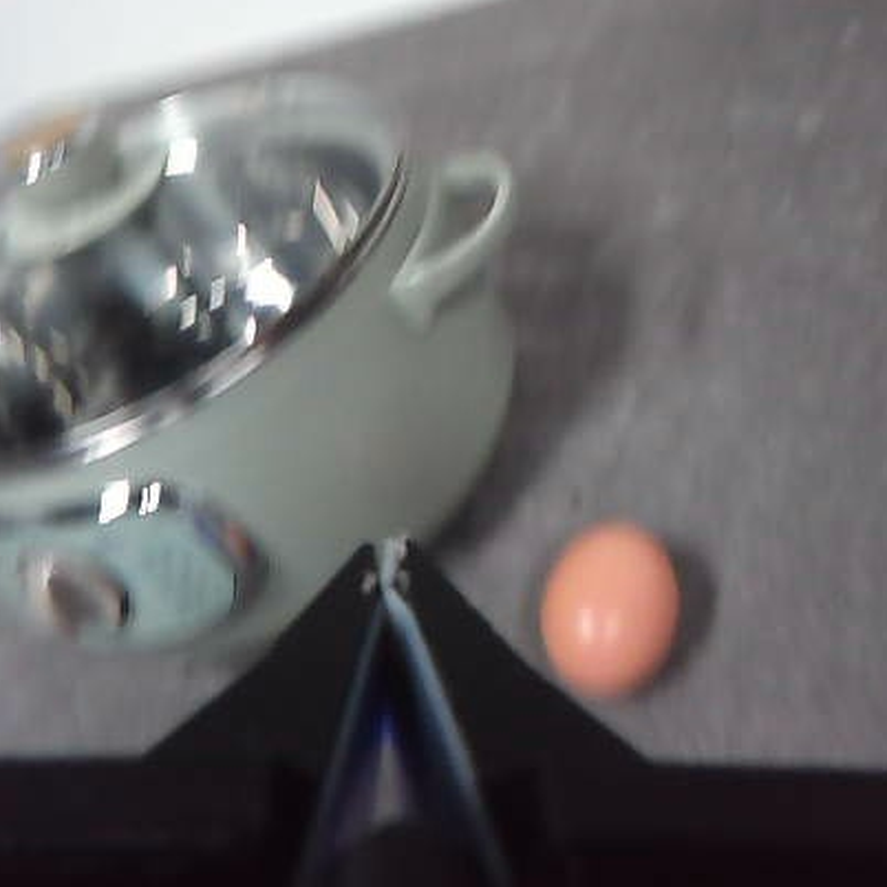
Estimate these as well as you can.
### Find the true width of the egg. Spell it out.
four centimetres

